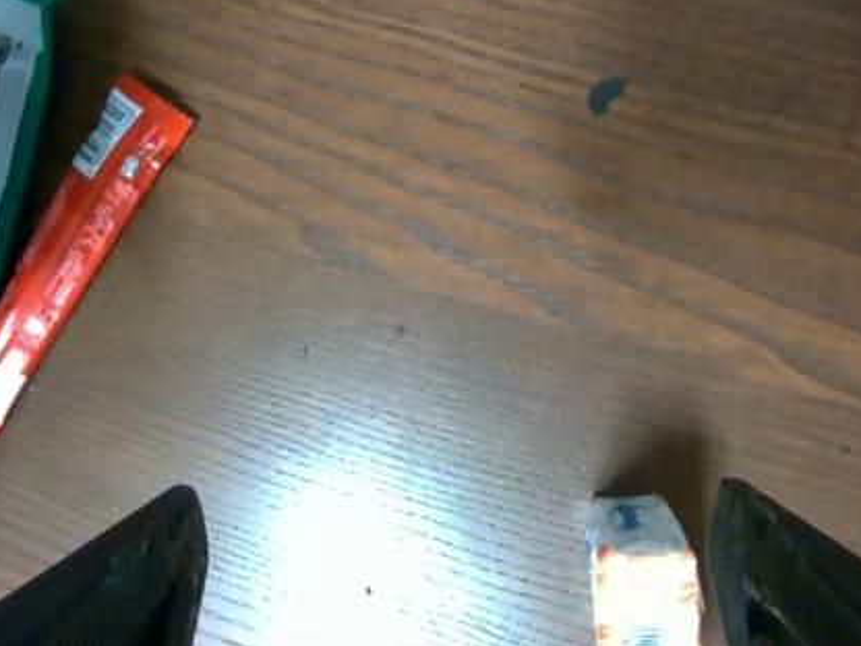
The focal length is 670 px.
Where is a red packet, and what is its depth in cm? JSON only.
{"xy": [119, 162], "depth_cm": 25.5}
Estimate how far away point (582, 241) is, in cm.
24.0
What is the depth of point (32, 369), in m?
0.27
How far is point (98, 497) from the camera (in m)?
0.27
